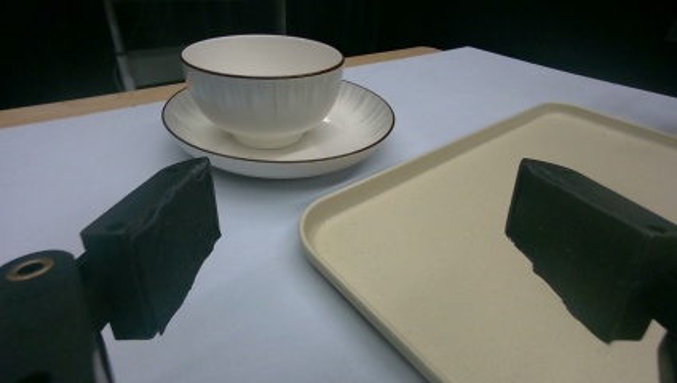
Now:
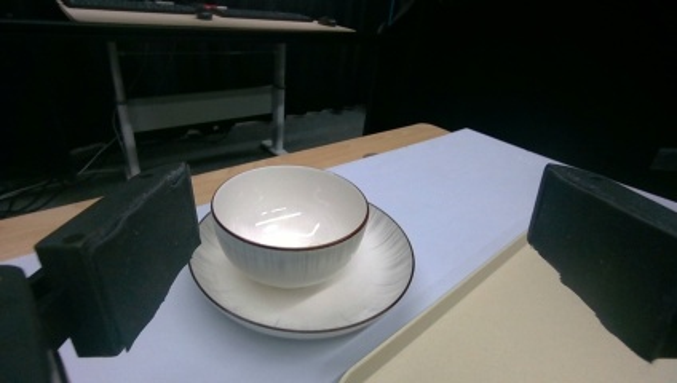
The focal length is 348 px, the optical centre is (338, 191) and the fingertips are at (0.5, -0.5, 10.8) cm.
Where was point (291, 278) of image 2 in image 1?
[261, 119]
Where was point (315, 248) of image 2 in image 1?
[282, 77]
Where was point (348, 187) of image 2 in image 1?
[325, 49]
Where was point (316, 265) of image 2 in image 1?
[286, 101]
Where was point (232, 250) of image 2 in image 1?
[199, 88]
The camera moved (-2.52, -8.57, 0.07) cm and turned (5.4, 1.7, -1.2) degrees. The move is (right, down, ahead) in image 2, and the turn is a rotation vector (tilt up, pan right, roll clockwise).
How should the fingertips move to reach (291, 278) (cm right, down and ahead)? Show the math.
Match in image 1: (261, 119)
Lens distortion: small
Without the rotation = (261, 119) rotated by (-5.4, -1.7, 1.2) degrees = (253, 151)
Disparity in y = 151 − 278 = -127 px
Pixels from centre = 151 − 191 = -40 px
Depth = (focal length × move down − pixels from centre × move ahead) / disparity = (348 × (-8.57) − (-40) × 0.07) / (-127) = (-2982.36 − (-2.8)) / (-127) = -2979.56 / (-127) = 23.5 cm
Right of the camera = (x − centre x) × depth / focal length = (291 − 338) × 23.5 / 348 = -3.2 cm
Down from the camera = (y − centre y) × depth / focal length = (278 − 191) × 23.5 / 348 = 5.9 cm
Offset = (right, down, depth) − fingertips = (-3.2, 5.9, 23.5) − (0.5, -0.5, 10.8) = (-3.7, 6.4, 12.7) cm
Would the fingertips close on that exact spot? no
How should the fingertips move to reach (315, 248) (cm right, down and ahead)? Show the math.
Match in image 1: (282, 77)
Lens distortion: small
Without the rotation = (282, 77) rotated by (-5.4, -1.7, 1.2) degrees = (275, 111)
Disparity in y = 111 − 248 = -137 px
Pixels from centre = 111 − 191 = -80 px
Depth = (focal length × move down − pixels from centre × move ahead) / disparity = (348 × (-8.57) − (-80) × 0.07) / (-137) = (-2982.36 − (-5.6)) / (-137) = -2976.76 / (-137) = 21.7 cm
Right of the camera = (x − centre x) × depth / focal length = (315 − 338) × 21.7 / 348 = -1.4 cm
Down from the camera = (y − centre y) × depth / focal length = (248 − 191) × 21.7 / 348 = 3.6 cm
Offset = (right, down, depth) − fingertips = (-1.4, 3.6, 21.7) − (0.5, -0.5, 10.8) = (-1.9, 4.1, 10.9) cm
Would the fingertips close on that exact spot? no
